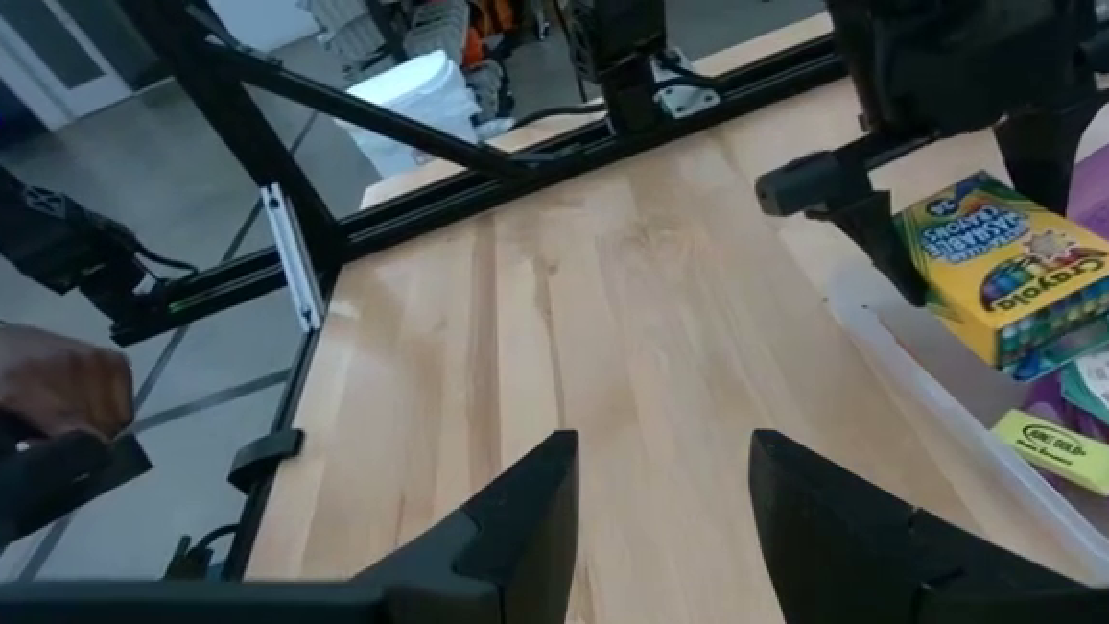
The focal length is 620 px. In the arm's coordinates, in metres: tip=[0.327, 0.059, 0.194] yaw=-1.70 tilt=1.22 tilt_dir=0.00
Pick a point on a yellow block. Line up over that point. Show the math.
Yellow block: pixel (1058, 450)
Going straight down, the gripper lands: below the image
Gap right in the image ≈ 0.132 m
Gap up in the image ≈ 0.099 m
Image right, in the arm's axes = (cos(yaw), sin(yaw)) = (cos(-1.70), sin(-1.70)) = (-0.129, -0.992)
Image up, in the arm's axes = (-sin(yaw), cos(yaw)) = (0.992, -0.129)
Move = gap right × image right + gap up × image up = 0.132 × (-0.129, -0.992) + 0.099 × (0.992, -0.129) = (0.081, -0.144) m
Target = tip + move = (0.327, 0.059) + (0.081, -0.144) = (0.408, -0.085) m
Distance to move = √(0.081² + (-0.144)²) = 0.165 m
Lined up already (within 0.02 m)? 0.165 ≥ 0.02, so no
